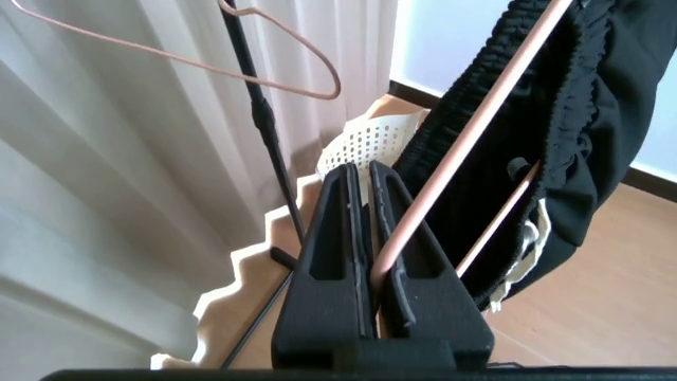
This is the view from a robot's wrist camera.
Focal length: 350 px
How far would I have to move to get from the spot at pixel (381, 82) to the spot at pixel (252, 206) in a straight line in cm? Return JSON.
=> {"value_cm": 95}
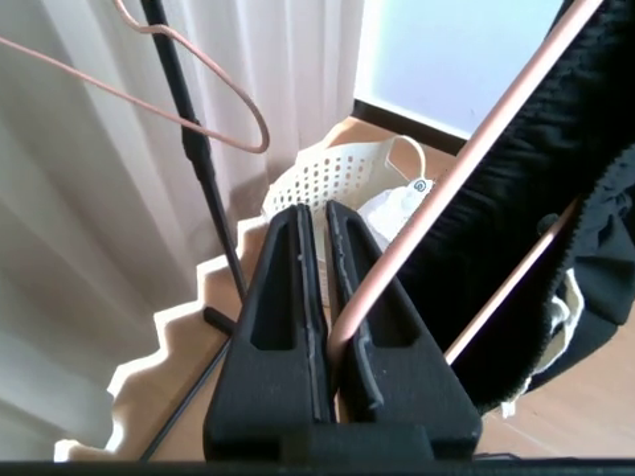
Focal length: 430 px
How far would I have to move to get from the spot at pixel (115, 169) to the spot at pixel (115, 269) in a straight line in cm? Return JSON.
=> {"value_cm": 31}
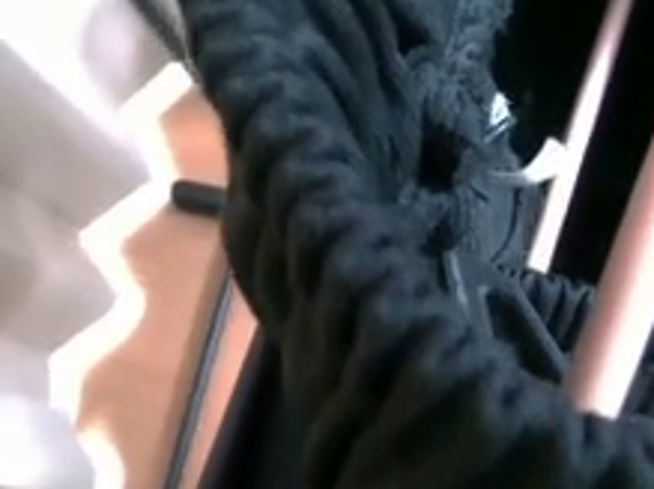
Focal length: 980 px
How far would I have to move to get from the spot at pixel (16, 61) to the spot at pixel (117, 129) in a straight line in cm? Return JSON.
=> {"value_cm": 29}
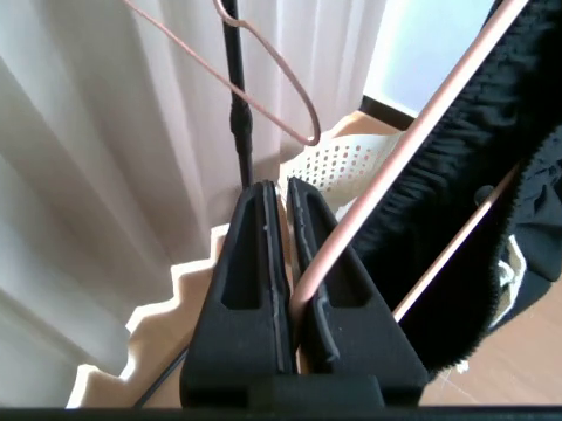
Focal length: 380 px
How far would I have to move to get from the spot at pixel (59, 115) to the spot at pixel (484, 384) in a straight line in cm? Return JSON.
=> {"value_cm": 133}
